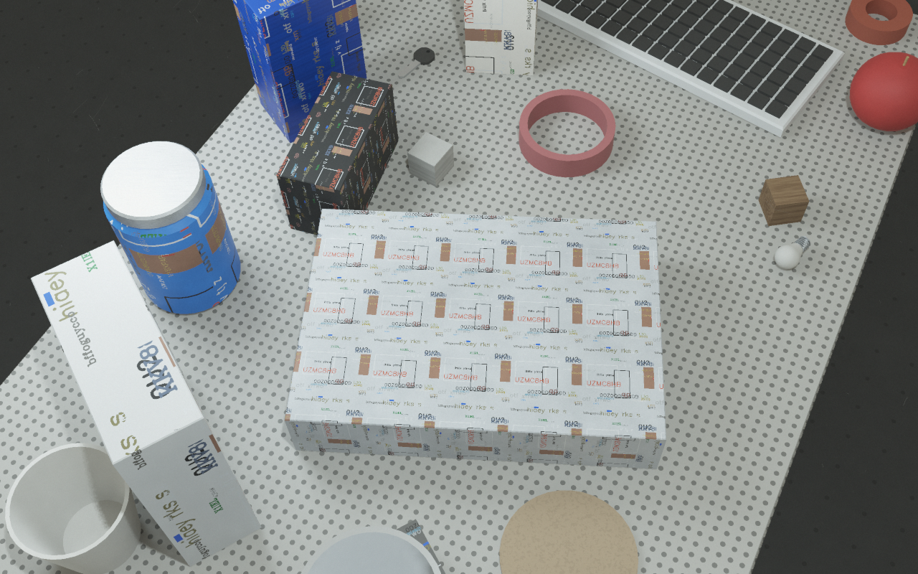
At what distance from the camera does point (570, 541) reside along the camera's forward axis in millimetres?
781

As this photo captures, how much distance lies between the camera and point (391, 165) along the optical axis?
994mm

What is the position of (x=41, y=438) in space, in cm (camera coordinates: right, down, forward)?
(-34.2, 12.4, 84.5)

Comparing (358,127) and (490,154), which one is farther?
(490,154)

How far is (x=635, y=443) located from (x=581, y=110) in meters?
0.38

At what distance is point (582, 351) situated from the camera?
811mm

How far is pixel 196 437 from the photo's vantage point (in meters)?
0.65

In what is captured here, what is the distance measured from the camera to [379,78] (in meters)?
1.06

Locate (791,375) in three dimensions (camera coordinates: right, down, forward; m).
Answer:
(0.276, 0.074, 0.857)

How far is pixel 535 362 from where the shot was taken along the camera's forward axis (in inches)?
31.78

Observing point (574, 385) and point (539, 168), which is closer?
point (574, 385)

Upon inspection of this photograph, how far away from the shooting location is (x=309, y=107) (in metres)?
0.99

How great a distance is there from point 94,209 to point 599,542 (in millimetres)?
1401

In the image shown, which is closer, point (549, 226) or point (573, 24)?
point (549, 226)

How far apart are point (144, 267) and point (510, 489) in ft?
1.14

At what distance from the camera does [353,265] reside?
33.97 inches

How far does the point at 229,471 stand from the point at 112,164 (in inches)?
10.99

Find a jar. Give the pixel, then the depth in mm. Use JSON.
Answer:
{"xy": [171, 226], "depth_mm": 806}
